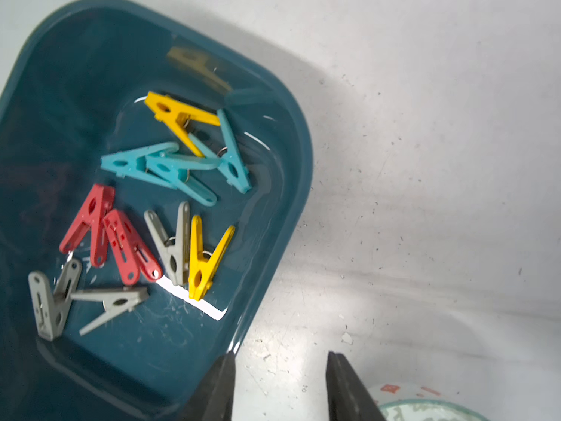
Query: Is the clothespins closer to the image's right edge than to its left edge?
Result: No
Query: Annotating this image, I draw a line starting at the clothespins and ending at the gripper. Does it head left or right?
Result: Right
